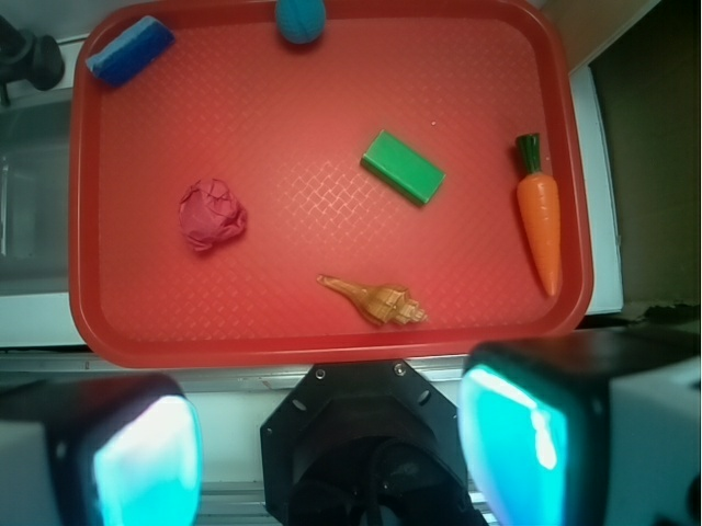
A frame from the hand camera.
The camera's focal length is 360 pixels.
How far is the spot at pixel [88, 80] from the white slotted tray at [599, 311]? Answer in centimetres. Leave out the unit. Can't see any white slotted tray
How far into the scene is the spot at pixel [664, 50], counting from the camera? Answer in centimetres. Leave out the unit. 22.6
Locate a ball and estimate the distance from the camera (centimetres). [298, 20], 26.9 cm
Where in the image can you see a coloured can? Not visible
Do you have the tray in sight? Yes
